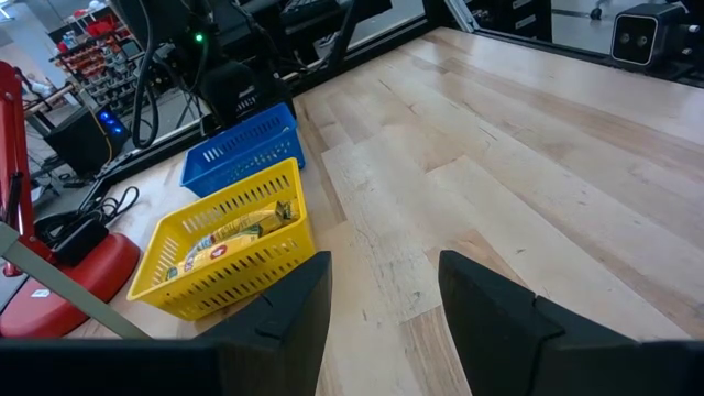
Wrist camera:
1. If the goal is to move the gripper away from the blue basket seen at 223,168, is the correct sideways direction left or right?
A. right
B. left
A.
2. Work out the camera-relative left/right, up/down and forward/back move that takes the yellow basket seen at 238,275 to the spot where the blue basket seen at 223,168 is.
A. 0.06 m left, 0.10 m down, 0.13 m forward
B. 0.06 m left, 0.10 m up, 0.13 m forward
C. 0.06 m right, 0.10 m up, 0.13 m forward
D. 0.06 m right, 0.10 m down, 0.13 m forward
B.
